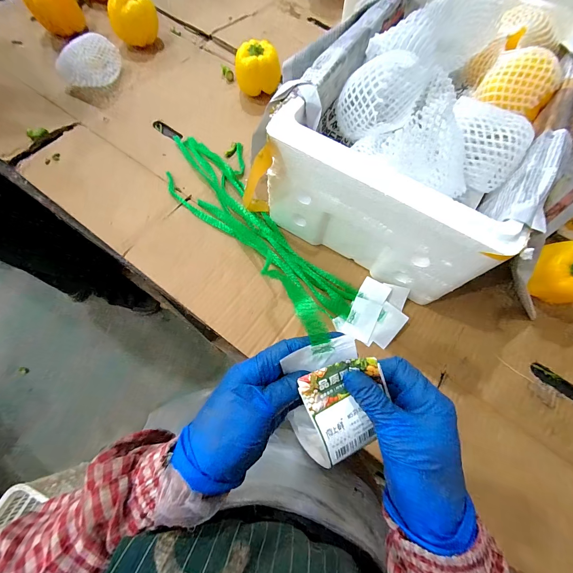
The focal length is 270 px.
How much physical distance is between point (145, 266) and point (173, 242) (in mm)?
56

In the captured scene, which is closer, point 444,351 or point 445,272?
point 445,272

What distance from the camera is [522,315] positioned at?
0.412m

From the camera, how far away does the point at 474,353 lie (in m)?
0.388

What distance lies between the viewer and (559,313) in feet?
1.351

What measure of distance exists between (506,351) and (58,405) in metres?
1.527

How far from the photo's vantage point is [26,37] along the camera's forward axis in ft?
1.979

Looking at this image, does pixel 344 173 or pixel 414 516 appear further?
pixel 344 173

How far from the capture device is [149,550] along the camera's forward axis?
0.159 m

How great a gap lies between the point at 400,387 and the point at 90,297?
1507mm

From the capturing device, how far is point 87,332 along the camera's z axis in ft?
4.295

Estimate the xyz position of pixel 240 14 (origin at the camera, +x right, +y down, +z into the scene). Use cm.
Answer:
(-11.3, -66.6, 67.0)

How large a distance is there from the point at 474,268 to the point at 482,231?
0.049 meters

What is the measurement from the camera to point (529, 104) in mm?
342

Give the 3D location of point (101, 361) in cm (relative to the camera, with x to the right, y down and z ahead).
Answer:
(-83.7, 34.1, 123.7)

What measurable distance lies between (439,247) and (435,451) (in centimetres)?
20.7

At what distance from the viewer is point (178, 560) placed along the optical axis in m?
0.160

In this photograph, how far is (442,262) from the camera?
318 millimetres

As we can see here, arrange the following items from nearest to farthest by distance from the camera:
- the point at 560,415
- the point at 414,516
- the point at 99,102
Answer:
the point at 414,516 < the point at 560,415 < the point at 99,102

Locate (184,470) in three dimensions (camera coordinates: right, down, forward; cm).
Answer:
(-6.3, 11.3, 16.9)

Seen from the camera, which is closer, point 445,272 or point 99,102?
point 445,272

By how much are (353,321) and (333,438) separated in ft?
0.719

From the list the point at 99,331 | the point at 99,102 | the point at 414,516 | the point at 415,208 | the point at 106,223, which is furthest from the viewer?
the point at 99,331
